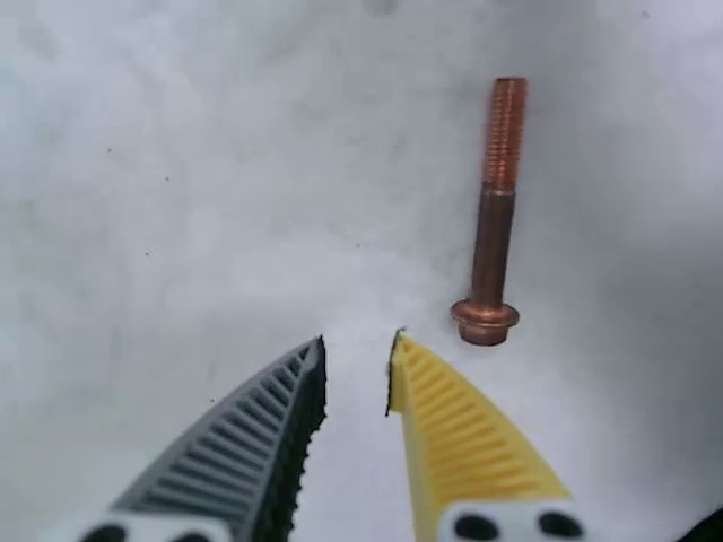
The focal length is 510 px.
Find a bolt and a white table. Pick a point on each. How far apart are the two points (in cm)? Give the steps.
Bolt: at (493, 213), depth ≈ 15.9 cm
White table: at (168, 146), depth ≈ 16.9 cm
Gap across the image ≈ 10.7 cm
Depth gap = 16.9 - 15.9 = 1.0 cm
Distance = √(gap across the image² + depth gap²) = √(10.7² + 1.0²) = 10.7 cm
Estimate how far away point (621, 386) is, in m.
0.180
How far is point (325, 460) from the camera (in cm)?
19.8
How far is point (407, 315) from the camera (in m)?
0.179
